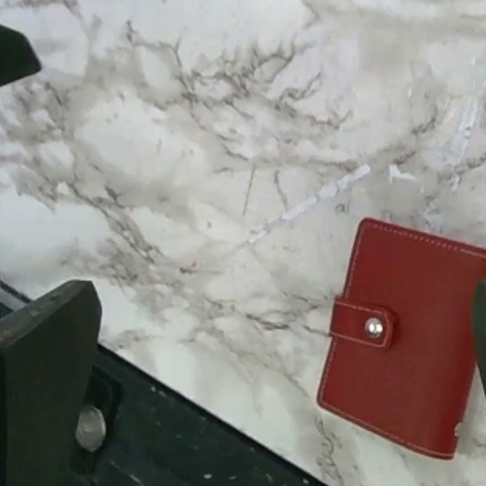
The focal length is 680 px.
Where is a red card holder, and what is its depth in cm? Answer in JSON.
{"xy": [397, 377], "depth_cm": 33.8}
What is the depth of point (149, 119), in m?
0.466
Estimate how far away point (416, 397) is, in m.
0.333
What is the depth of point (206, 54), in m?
0.445
